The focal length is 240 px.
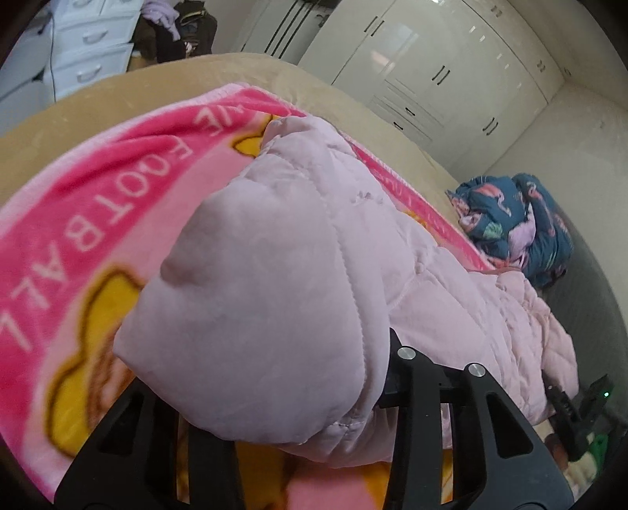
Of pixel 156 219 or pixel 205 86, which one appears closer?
pixel 156 219

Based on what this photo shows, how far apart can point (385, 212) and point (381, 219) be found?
13 millimetres

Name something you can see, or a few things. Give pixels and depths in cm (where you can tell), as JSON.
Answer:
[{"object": "beige bed", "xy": [118, 98]}, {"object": "pink bear-print blanket", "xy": [79, 220]}, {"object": "pale pink quilted jacket", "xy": [275, 275], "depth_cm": 6.2}]

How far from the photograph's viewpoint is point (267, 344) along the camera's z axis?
5.7 centimetres

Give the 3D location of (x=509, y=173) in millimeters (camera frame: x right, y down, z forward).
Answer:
(2149, -840, 1913)

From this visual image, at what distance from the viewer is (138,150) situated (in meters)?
0.210

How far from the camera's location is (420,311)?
0.419ft

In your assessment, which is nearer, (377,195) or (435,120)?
(377,195)

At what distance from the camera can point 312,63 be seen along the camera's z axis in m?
1.836

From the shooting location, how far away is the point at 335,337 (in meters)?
0.064

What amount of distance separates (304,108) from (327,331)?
739mm

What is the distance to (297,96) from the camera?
2.282 feet

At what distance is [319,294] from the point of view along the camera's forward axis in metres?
0.065

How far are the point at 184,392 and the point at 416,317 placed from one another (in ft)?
0.393

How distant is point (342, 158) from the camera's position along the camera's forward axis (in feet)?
0.498

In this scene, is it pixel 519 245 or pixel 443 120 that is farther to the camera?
pixel 443 120

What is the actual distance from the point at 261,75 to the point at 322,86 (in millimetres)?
490

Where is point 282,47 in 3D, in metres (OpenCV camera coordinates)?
(-0.372, -2.444, 2.137)
